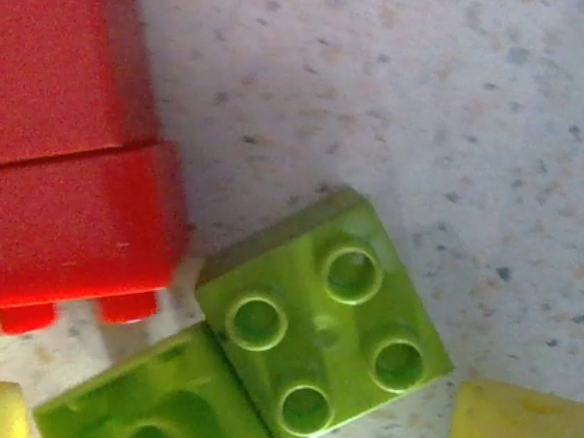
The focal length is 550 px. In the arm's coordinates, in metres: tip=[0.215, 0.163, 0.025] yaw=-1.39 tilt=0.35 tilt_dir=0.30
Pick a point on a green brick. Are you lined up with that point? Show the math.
Green brick: pixel (310, 304)
Where the gripper would land: (238, 410)
Gap right in the picture ≈ 0.011 m
Gap up in the picture ≈ 0.019 m
Picture right, in the arm's axes = (cos(yaw), sin(yaw)) = (cos(-1.39), sin(-1.39)) = (0.180, -0.984)
Picture up, in the arm's axes = (-sin(yaw), cos(yaw)) = (0.984, 0.180)
Move = gap right × picture right + gap up × picture up = 0.011 × (0.180, -0.984) + 0.019 × (0.984, 0.180) = (0.021, -0.007) m
Target = tip + move = (0.215, 0.163) + (0.021, -0.007) = (0.236, 0.156) m
Distance to move = √(0.021² + (-0.007)²) = 0.022 m
Lined up (within 0.02 m)? 0.022 ≥ 0.02, so no
